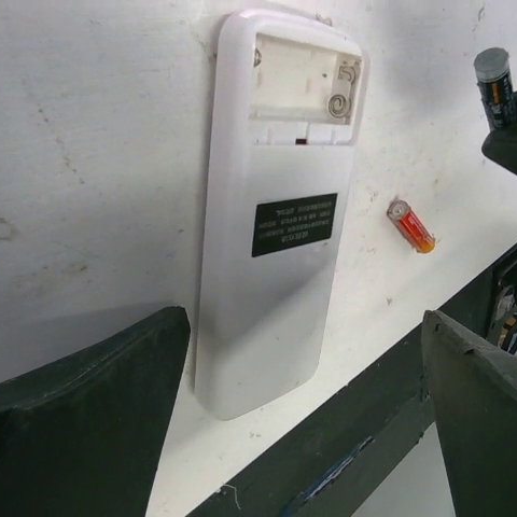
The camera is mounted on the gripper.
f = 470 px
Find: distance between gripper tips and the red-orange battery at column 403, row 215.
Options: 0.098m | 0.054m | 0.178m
0.098m
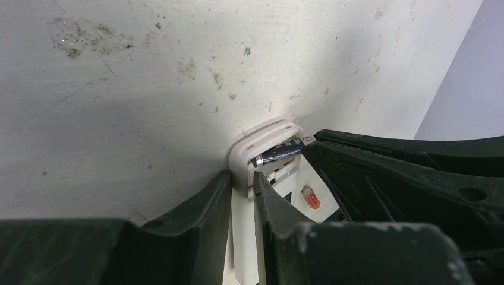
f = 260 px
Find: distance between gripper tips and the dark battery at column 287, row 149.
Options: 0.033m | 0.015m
0.033m
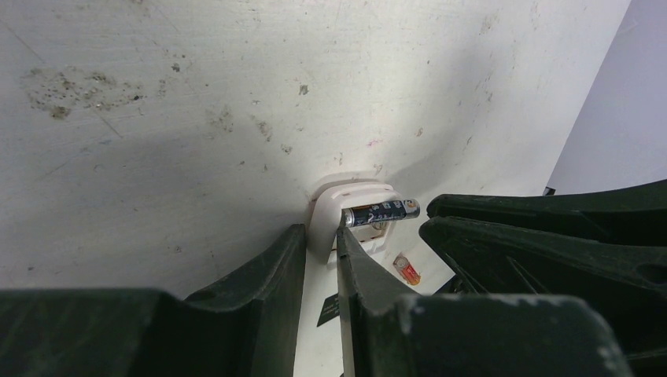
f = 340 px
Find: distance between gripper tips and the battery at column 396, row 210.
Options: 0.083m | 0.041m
0.041m
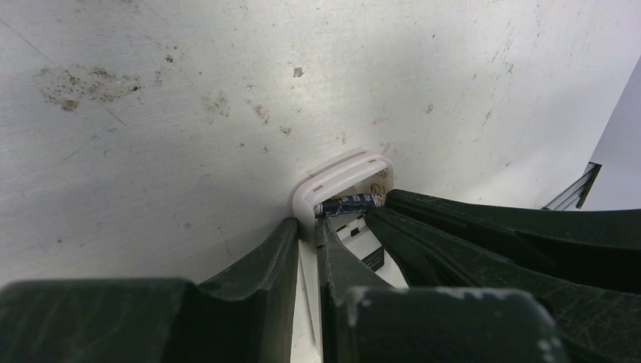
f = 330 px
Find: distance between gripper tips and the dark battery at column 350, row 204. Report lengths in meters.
0.022m.
